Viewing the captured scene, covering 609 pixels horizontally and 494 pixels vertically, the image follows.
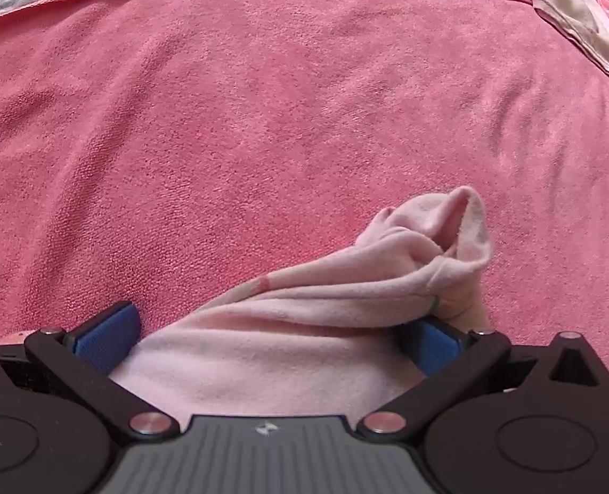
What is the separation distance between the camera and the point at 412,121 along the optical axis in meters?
0.20

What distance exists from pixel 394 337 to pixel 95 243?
0.12 m

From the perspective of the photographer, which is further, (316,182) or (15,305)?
(316,182)

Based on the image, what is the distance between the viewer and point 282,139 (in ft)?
0.59

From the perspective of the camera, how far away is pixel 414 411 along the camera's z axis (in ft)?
0.22

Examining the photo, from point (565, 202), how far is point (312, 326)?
0.19 metres

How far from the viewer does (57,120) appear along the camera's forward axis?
6.33 inches

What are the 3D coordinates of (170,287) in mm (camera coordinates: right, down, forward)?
(-51, 16, 146)

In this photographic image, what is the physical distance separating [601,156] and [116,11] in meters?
0.35

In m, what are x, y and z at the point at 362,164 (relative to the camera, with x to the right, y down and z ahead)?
(0.028, -0.039, 0.184)

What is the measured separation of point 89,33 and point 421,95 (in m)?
0.20

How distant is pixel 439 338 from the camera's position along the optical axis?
0.11 m

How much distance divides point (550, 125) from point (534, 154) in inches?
1.71

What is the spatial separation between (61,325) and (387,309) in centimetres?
11.8

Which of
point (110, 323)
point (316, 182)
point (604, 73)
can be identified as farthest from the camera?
point (604, 73)

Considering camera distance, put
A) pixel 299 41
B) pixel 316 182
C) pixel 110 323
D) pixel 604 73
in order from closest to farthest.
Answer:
pixel 110 323 → pixel 316 182 → pixel 299 41 → pixel 604 73

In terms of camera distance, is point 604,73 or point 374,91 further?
point 604,73

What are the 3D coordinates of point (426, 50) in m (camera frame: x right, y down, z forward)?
(0.082, -0.125, 0.230)

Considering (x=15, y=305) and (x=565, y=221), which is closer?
(x=15, y=305)

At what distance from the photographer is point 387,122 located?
19.8 cm

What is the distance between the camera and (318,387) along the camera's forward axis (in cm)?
11.5

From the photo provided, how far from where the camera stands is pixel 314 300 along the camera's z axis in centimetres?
11.7

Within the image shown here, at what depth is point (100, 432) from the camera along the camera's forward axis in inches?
2.20
